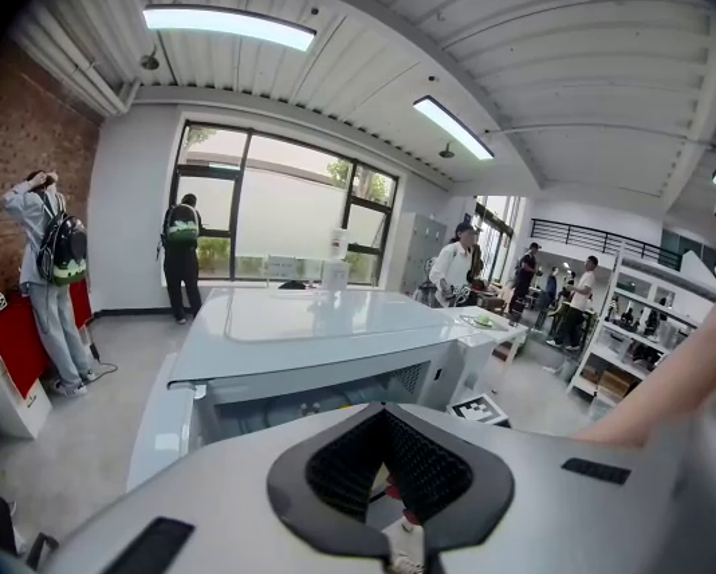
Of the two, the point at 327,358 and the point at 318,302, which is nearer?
the point at 327,358

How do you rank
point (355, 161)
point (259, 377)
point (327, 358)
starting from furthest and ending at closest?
point (355, 161) > point (327, 358) > point (259, 377)

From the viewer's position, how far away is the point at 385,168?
3.406 m

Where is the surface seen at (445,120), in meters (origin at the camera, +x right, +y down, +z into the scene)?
(0.787, -1.617, 1.545)

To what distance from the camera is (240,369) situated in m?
0.159

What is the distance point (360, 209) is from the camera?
11.809 ft

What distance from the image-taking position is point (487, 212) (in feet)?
16.242

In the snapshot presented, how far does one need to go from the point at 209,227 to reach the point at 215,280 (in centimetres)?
75.8

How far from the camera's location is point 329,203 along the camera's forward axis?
3.303 meters

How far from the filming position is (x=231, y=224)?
2650 millimetres

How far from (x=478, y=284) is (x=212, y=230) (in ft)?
16.621

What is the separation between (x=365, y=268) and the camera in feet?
13.228

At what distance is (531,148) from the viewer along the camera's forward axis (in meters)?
1.794

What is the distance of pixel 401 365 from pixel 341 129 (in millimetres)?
3404

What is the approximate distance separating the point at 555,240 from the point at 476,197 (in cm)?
366.4

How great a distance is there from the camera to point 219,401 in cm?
14.2

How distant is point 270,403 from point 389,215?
393.7 cm

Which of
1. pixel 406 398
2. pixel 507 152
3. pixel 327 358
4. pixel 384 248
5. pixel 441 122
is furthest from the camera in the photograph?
pixel 384 248

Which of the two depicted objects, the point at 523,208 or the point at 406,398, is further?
the point at 523,208

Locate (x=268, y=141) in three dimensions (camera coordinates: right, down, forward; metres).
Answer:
(-1.344, -2.158, 2.602)

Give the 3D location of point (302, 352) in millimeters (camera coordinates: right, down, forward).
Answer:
(-59, 68, 204)

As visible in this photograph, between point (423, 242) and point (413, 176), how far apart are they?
4.329ft

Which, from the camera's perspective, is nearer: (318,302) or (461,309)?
(318,302)
